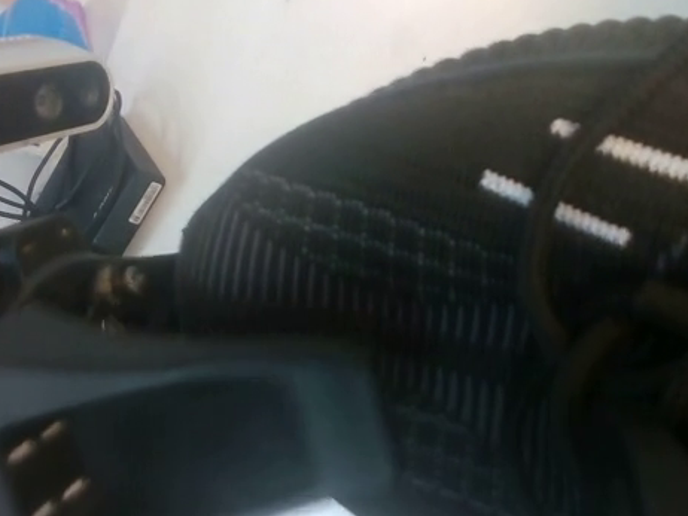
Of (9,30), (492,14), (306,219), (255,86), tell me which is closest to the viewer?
(306,219)

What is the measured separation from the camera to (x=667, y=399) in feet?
0.352

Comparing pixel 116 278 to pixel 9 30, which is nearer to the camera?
pixel 116 278

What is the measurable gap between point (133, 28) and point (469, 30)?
1.273 feet

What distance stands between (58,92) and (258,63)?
467mm

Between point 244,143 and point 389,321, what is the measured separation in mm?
551

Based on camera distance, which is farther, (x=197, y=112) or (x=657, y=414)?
(x=197, y=112)

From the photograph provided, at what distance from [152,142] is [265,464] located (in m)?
0.669

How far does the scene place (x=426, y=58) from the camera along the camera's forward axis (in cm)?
57.2

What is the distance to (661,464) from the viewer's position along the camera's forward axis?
0.319 feet

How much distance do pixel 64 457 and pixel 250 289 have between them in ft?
0.130

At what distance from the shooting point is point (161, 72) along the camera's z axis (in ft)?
2.546

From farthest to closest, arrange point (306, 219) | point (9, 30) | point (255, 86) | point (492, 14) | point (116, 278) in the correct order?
point (9, 30) > point (255, 86) > point (492, 14) > point (116, 278) > point (306, 219)

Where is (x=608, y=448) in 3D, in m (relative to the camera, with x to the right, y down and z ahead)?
(0.031, 0.022, 0.105)

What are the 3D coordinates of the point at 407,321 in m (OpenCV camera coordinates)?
(0.010, 0.010, 0.136)

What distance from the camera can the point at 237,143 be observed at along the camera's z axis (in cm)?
68.1

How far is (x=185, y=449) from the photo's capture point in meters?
0.124

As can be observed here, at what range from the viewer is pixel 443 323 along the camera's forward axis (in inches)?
5.34

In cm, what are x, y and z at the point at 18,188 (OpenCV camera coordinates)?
(-31.0, -6.7, 85.4)

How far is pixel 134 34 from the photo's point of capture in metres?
0.823

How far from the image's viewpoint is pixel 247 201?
0.153 metres

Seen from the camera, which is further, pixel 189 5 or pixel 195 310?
pixel 189 5

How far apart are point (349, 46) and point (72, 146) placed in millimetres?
291
